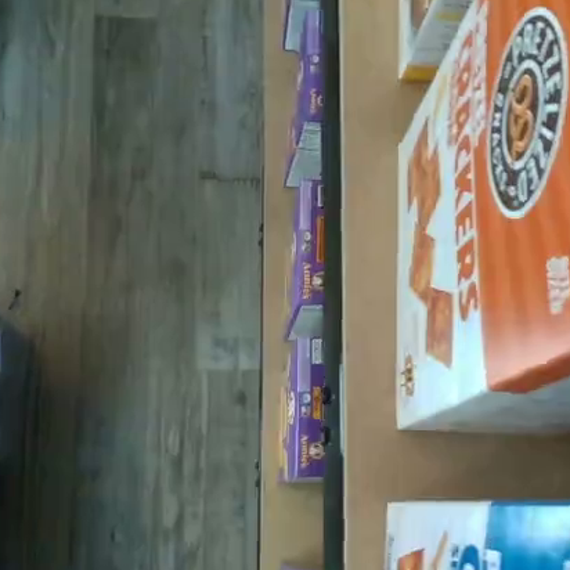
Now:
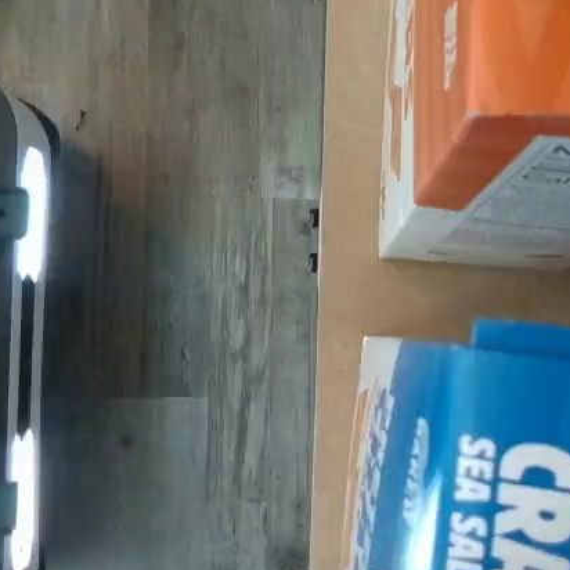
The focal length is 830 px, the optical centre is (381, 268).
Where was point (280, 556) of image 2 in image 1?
out of view
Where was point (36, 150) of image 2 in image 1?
out of view
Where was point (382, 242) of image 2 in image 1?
[405, 416]
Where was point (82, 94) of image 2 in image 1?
[17, 275]
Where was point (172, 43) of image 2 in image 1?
[110, 225]
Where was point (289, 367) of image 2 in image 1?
[225, 543]
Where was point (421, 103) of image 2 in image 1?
[498, 313]
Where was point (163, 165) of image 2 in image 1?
[98, 341]
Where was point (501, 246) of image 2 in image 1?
[524, 419]
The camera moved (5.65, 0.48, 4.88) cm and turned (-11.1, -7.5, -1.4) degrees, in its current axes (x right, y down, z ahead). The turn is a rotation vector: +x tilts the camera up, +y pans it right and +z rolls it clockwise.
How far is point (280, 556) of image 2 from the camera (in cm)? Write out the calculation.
Match in image 1: out of view, so can't triangulate
Depth by eye ~ 100.9 cm
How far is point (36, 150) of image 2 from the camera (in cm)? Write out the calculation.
Match in image 1: out of view, so can't triangulate
Depth by eye ~ 74.4 cm
